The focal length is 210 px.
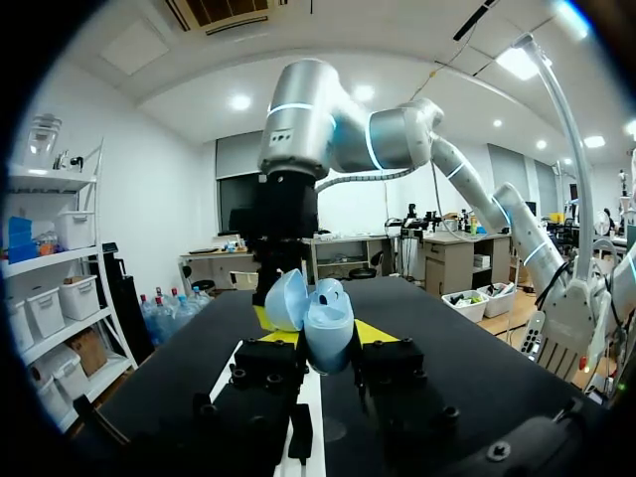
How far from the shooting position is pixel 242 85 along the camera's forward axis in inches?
62.42

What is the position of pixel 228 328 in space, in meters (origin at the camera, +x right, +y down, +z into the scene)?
(-0.236, 0.203, 0.427)

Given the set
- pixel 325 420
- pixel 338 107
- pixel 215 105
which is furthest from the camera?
pixel 215 105

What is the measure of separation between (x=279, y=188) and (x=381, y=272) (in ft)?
8.52

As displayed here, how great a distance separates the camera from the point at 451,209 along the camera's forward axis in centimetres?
290.7

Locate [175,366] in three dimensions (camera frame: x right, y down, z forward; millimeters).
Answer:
(-276, 224, 254)

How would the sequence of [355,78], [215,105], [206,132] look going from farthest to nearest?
[206,132], [215,105], [355,78]

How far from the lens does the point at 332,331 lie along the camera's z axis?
10.4 cm

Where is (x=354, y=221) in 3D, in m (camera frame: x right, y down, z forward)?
(0.373, -0.305, 2.932)

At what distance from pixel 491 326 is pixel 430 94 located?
2492 millimetres

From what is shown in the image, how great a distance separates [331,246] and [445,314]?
2.46 metres

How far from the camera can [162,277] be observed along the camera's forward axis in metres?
1.83

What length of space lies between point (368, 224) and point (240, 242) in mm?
1742

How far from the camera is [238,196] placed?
2999mm

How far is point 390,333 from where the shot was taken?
37.7 centimetres

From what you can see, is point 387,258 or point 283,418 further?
point 387,258

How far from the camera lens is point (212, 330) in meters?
0.41

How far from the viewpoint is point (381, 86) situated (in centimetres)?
181.8

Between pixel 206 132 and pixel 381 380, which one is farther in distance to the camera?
pixel 206 132

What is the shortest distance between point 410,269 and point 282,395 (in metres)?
2.75

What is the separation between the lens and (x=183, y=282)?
221.6cm

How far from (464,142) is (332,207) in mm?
2769
